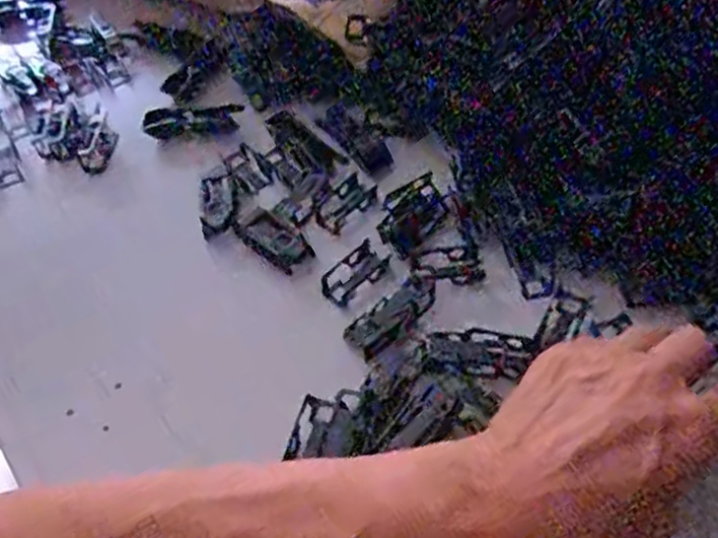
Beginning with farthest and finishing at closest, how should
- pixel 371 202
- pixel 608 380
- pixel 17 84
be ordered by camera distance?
1. pixel 17 84
2. pixel 371 202
3. pixel 608 380

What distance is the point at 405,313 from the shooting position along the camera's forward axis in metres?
0.379

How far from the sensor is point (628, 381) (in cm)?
26.8

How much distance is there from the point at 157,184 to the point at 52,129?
8.8cm

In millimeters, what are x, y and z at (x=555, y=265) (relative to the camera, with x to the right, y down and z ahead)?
(106, -2, 385)

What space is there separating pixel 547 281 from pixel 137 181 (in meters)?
0.277

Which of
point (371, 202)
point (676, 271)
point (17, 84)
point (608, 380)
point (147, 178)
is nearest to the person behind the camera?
point (608, 380)

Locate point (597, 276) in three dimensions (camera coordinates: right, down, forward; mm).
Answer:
(126, 4, 377)

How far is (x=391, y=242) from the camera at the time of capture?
0.410 meters

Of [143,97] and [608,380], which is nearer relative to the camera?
[608,380]

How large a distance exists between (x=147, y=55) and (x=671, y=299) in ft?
1.344

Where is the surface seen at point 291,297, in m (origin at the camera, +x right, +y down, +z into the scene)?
(-0.038, 0.016, 0.403)

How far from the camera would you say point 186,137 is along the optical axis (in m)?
0.484

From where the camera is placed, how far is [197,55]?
0.519m

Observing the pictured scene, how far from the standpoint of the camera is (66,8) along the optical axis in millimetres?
578

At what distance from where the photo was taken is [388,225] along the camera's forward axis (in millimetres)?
416

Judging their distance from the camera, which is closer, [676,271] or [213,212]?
[676,271]

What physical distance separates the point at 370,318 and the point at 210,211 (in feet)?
0.421

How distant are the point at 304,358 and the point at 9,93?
1.117 feet

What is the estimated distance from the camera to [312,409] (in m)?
0.354

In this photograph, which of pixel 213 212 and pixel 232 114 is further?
pixel 232 114

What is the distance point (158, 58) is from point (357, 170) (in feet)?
0.673

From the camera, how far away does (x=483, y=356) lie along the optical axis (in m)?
0.359
